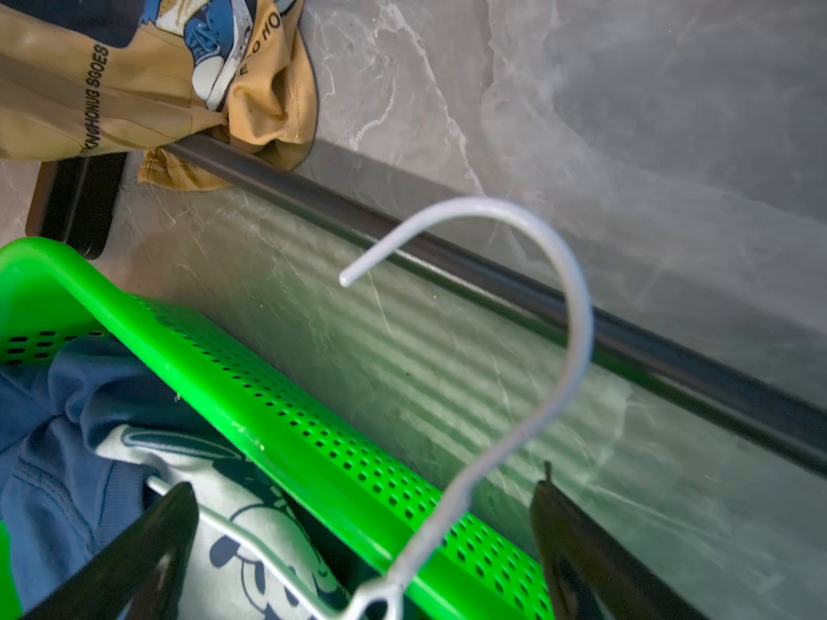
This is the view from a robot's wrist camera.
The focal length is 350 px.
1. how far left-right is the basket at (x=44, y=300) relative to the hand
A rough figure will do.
18 centimeters to the left
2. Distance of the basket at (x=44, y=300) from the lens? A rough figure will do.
Around 19 centimeters
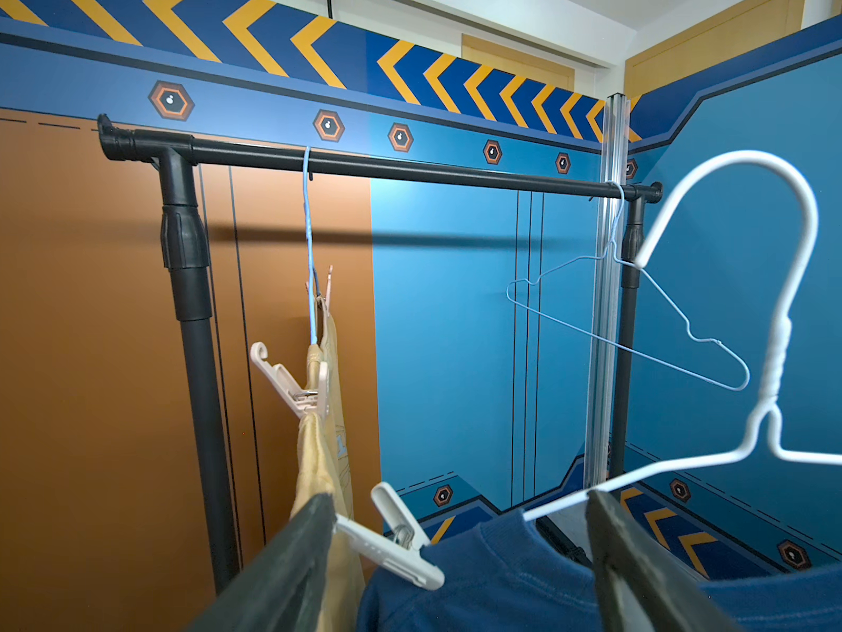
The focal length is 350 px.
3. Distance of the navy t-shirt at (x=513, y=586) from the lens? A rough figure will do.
Around 18 centimeters
